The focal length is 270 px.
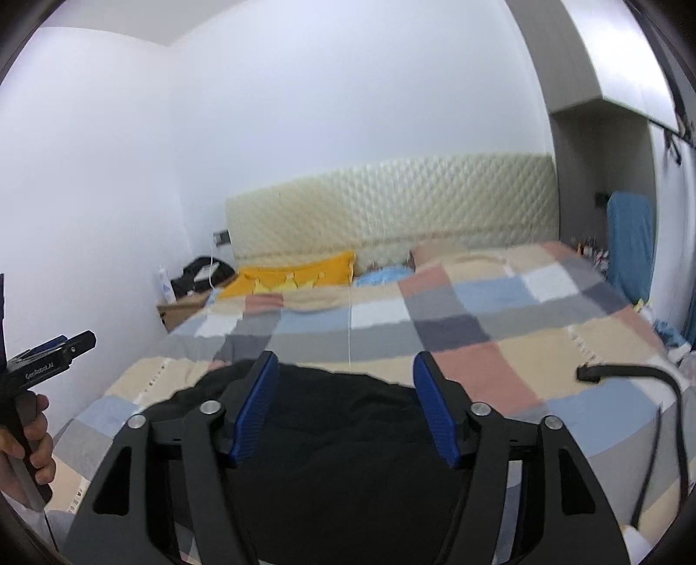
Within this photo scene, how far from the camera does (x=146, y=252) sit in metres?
1.287

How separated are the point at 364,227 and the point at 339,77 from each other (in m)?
0.832

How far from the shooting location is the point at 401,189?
1154mm

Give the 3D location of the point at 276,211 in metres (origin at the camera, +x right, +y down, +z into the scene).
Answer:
(-0.345, -0.390, 1.312)

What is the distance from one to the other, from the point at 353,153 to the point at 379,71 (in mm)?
491

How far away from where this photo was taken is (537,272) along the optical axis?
31.07 inches

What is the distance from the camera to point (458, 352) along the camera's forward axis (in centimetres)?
60.4

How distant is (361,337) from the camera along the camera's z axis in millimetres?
759

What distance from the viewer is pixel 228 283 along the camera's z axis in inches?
58.18

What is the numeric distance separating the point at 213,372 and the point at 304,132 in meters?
1.239

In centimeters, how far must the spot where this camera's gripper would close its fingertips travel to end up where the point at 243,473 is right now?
21.9

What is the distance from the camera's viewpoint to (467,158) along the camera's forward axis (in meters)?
1.030

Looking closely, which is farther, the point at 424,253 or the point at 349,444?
the point at 424,253

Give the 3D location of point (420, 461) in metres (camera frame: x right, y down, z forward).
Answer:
(0.085, 0.192, 0.241)

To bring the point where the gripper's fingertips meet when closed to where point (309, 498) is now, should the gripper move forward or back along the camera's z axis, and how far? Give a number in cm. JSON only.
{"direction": "forward", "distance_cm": 7.6}

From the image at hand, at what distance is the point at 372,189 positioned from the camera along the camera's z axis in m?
1.186

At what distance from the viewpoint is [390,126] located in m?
1.135

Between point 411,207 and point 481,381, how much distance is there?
2.893 feet

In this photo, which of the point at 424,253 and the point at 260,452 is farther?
the point at 424,253

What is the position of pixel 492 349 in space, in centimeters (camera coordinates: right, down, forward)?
(36.9, 15.4, 58.0)

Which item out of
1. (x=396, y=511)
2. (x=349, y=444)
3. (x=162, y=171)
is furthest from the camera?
(x=162, y=171)

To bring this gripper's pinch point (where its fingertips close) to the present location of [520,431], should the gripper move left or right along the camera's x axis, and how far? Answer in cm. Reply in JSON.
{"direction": "right", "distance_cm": 5.5}

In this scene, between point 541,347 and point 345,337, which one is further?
point 345,337

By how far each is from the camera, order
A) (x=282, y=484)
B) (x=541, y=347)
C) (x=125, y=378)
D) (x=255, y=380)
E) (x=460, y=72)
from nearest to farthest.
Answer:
(x=255, y=380), (x=282, y=484), (x=541, y=347), (x=125, y=378), (x=460, y=72)

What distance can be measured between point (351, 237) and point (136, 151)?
1.460 meters

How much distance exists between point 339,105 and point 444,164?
60.7cm

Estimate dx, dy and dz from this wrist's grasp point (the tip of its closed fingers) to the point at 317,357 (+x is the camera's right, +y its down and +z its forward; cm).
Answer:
(-7.2, 15.3, 57.9)
